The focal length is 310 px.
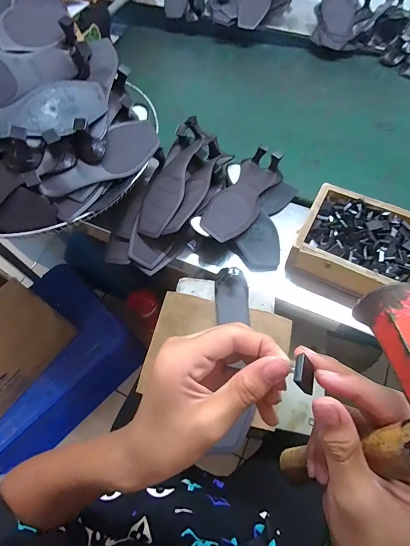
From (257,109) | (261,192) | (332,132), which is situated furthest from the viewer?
(257,109)

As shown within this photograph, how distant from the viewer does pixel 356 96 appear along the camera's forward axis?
0.721 metres

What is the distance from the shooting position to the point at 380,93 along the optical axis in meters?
0.717

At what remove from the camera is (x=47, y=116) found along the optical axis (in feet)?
1.515

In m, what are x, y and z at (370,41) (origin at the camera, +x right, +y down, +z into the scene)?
(0.436, -0.610, 0.812)

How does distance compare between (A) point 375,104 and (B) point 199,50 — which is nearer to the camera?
(A) point 375,104

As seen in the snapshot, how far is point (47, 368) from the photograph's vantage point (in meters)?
0.941

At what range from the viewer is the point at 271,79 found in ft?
2.676

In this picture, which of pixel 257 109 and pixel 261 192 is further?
pixel 257 109

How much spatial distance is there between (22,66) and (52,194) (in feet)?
0.612

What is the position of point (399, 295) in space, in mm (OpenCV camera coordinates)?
(106, 12, 167)

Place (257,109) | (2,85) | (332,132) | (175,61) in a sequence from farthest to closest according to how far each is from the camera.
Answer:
1. (175,61)
2. (257,109)
3. (332,132)
4. (2,85)

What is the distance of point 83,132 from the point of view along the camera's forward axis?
473mm

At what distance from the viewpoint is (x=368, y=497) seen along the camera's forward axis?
169mm

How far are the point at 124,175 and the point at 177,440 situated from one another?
445mm

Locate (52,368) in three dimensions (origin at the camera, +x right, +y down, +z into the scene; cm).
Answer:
(-46.7, 29.3, 94.5)

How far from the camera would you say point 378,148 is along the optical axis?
0.671 m

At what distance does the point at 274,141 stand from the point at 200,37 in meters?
0.524

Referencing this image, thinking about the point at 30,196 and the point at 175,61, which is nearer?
the point at 30,196

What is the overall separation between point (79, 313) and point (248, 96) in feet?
3.011

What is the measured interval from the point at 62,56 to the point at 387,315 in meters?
0.581

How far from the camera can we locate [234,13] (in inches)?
33.92

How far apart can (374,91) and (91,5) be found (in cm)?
85.0
